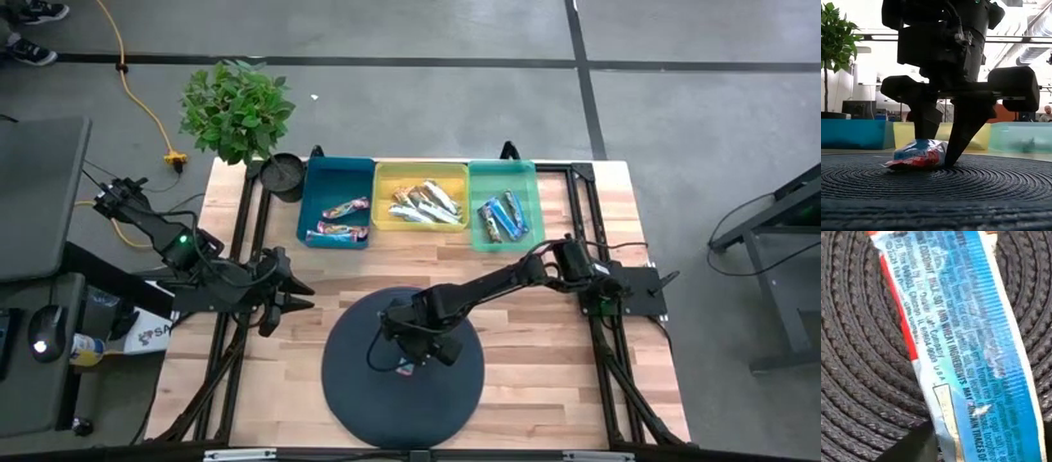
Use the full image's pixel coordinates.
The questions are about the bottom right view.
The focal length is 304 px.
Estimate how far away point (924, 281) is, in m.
0.088
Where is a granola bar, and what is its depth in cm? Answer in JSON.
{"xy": [972, 389], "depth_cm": 8.8}
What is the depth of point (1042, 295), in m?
0.106
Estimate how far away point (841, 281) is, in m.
0.097
